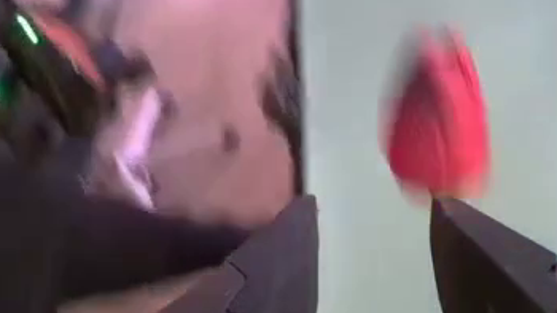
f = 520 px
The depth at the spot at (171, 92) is 2155mm.
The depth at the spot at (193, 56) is 2169mm.
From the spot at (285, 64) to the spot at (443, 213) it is 511mm.
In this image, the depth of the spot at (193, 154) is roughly 1923mm.
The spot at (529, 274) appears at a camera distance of 68mm.
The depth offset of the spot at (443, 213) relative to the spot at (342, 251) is -376mm.
